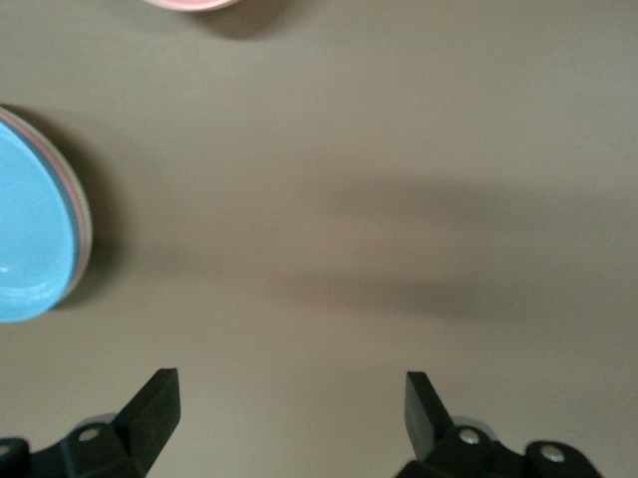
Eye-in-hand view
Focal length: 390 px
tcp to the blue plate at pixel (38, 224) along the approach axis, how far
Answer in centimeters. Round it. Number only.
19

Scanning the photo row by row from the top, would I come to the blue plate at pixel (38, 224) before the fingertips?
yes

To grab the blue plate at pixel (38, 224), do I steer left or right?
left

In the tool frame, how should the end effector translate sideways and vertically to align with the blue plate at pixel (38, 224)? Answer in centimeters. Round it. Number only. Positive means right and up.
(-24, 5)

